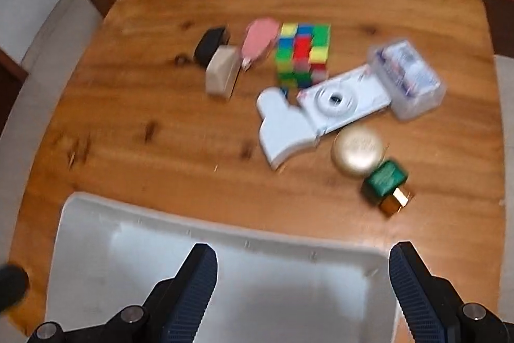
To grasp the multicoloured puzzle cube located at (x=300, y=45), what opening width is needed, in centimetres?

~5.3 cm

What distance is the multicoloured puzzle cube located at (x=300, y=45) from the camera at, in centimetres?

~31.4 cm

